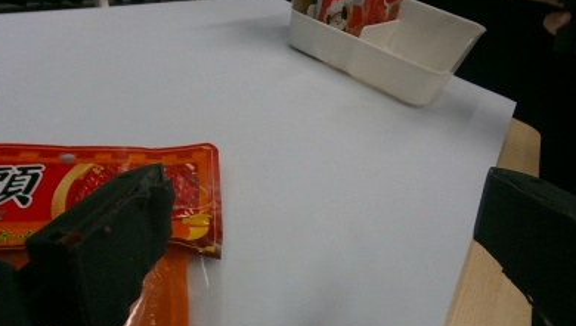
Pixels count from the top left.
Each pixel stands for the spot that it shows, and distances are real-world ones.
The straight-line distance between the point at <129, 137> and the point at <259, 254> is 13.6 cm.
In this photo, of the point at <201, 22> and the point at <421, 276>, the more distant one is the point at <201, 22>.
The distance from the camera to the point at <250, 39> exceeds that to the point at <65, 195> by 27.3 cm.
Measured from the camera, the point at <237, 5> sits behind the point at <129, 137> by 31.7 cm.
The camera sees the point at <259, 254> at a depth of 19.0 cm.
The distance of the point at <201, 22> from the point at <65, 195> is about 35.5 cm.
